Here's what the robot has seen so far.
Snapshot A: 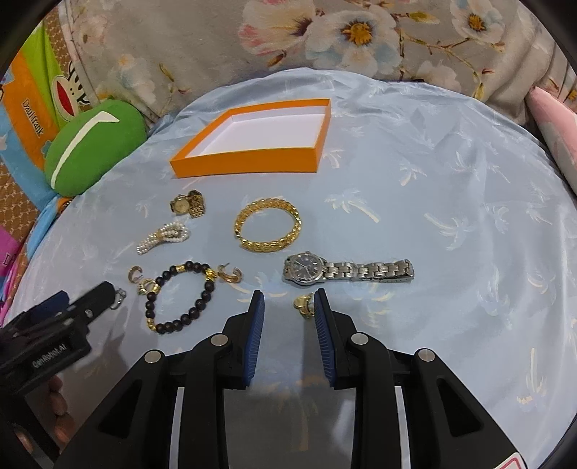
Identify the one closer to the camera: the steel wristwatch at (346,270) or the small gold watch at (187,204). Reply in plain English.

Weighing the steel wristwatch at (346,270) against the small gold watch at (187,204) for camera distance, the nearer is the steel wristwatch.

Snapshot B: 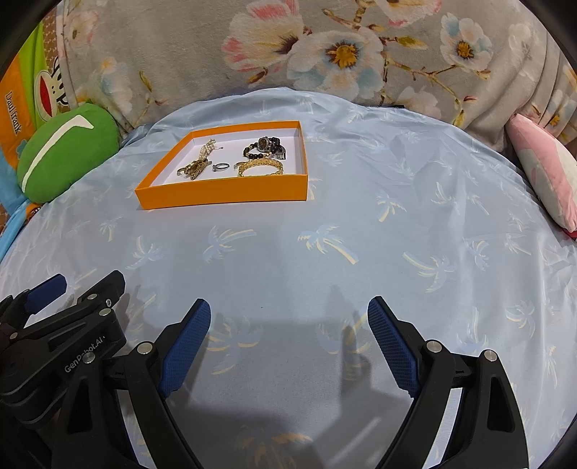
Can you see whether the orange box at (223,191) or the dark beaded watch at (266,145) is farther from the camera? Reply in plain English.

As for the orange box at (223,191) and the dark beaded watch at (266,145), the farther away is the dark beaded watch.

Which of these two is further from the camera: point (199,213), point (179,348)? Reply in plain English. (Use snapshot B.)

Comparing how far point (199,213) and point (179,348) are from the camera, the farther is point (199,213).

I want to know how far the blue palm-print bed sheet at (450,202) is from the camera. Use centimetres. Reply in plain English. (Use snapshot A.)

The distance from the camera to the blue palm-print bed sheet at (450,202) is 18.0 centimeters.

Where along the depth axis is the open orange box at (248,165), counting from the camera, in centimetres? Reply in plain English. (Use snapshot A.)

The z-distance from the camera to the open orange box at (248,165) is 25.0 centimeters.

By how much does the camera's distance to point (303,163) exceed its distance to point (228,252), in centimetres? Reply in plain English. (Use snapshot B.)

The range offset of point (303,163) beyond point (228,252) is 7.9 centimeters.

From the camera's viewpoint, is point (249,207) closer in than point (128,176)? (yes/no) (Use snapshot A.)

Yes

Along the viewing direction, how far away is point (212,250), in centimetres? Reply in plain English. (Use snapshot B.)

In camera coordinates, point (212,250) has a depth of 18.9 centimeters.

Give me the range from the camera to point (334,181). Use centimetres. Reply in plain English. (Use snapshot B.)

The distance from the camera to point (334,181) is 26.5 centimeters.

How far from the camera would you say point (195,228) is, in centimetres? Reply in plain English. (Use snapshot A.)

The camera is separated from point (195,228) by 21.0 centimeters.

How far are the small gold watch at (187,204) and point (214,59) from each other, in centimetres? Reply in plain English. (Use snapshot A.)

A string stretched from the small gold watch at (187,204) to point (214,59) would measure 43.8 centimeters.

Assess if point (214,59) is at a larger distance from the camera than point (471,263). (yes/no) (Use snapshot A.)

Yes

